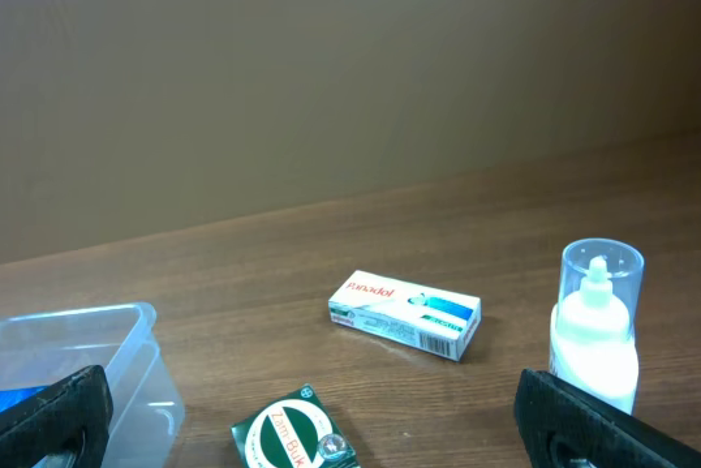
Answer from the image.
Question: Dragging the small white bottle seen at 593,359 to the left in the image: away from the centre or toward the centre?
a: toward the centre
b: away from the centre
Answer: a

Question: Which way should the small white bottle seen at 593,359 slide to reach the farther side edge of the photo, left or right?
a: right
b: left
Answer: b

